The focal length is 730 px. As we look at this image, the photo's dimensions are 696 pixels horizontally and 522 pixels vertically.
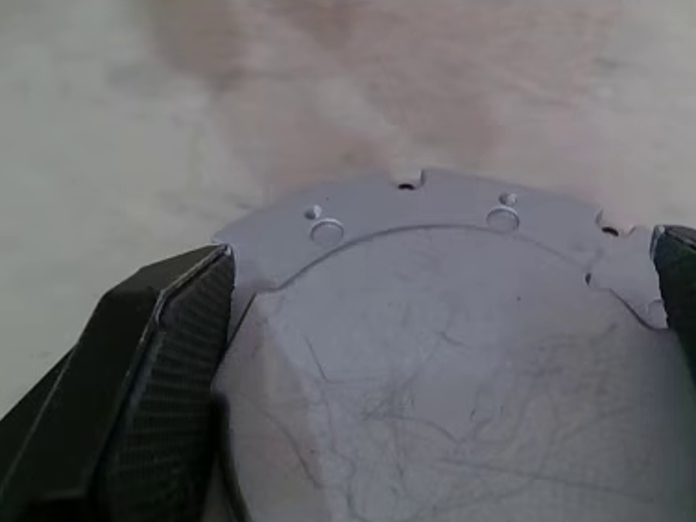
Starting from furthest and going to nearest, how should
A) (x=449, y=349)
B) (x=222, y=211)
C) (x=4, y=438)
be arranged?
1. (x=222, y=211)
2. (x=449, y=349)
3. (x=4, y=438)

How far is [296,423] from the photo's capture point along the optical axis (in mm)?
87

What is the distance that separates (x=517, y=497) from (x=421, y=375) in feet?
0.058

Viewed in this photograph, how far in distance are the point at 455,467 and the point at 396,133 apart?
9.6cm

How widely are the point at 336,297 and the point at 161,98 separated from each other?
0.305 ft

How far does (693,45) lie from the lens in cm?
17.9

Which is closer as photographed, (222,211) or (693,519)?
(693,519)

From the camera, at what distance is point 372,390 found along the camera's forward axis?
0.087 meters

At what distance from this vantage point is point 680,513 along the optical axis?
0.253 ft

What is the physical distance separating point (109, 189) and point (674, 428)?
115 millimetres

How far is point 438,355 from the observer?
3.53 inches

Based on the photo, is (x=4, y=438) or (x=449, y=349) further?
(x=449, y=349)

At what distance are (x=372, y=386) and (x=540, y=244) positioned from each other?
3.3 cm

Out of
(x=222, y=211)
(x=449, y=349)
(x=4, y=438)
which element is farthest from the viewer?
(x=222, y=211)

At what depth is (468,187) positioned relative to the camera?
0.112m

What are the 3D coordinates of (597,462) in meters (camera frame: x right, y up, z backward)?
(0.027, -0.022, -0.080)

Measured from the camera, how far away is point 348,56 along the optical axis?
0.177m

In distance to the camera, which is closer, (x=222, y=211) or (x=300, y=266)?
(x=300, y=266)

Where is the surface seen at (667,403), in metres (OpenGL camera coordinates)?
(0.038, -0.017, -0.086)

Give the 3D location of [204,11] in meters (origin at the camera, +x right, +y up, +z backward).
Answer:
(-0.037, 0.064, -0.187)

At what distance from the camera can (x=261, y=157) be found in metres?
0.157

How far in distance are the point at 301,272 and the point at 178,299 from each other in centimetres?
2.4

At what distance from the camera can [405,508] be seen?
78 mm
